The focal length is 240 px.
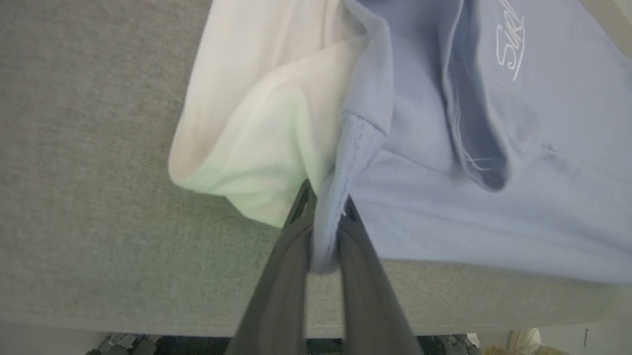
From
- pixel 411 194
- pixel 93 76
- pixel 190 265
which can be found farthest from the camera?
pixel 411 194

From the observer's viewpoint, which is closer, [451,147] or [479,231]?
[451,147]

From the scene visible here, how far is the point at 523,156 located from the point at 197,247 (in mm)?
219

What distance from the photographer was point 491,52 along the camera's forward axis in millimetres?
163

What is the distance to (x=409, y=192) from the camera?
0.146 m

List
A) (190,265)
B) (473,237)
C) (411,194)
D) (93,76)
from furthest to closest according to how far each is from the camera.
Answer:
(473,237) > (411,194) > (190,265) > (93,76)

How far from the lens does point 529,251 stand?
19.1 centimetres

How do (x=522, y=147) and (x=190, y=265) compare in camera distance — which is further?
(x=522, y=147)

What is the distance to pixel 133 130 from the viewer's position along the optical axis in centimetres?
10.5

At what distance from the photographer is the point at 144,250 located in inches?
4.41

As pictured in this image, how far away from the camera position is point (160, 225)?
11.3 cm

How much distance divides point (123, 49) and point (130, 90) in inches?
0.68

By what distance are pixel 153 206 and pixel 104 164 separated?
0.089 ft

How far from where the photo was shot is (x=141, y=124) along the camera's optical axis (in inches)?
4.17

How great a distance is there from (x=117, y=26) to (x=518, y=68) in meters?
0.255

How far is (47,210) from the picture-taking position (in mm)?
97

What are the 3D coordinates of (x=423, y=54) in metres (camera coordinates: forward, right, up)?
(0.147, 0.068, 0.071)

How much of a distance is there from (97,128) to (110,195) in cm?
3.0

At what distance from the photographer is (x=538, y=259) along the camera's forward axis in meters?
0.192

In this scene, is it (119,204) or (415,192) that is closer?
(119,204)

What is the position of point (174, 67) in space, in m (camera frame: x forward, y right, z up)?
(0.109, -0.065, 0.047)

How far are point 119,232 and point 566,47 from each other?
0.350 m

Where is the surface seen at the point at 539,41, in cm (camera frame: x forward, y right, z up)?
(18.7, 18.4, 10.5)
